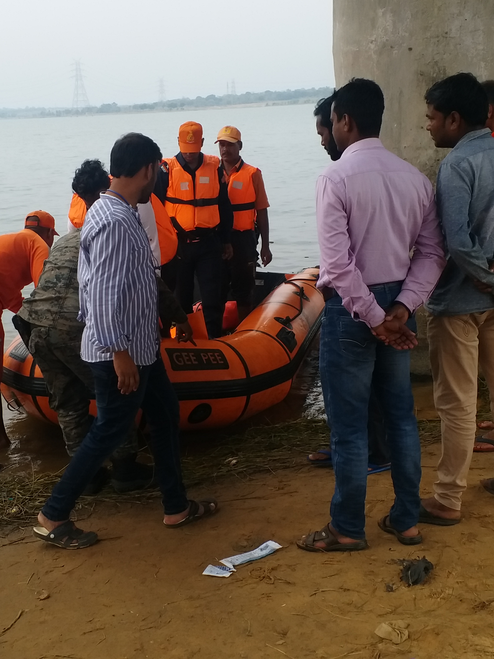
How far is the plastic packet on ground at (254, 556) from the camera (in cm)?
299.6
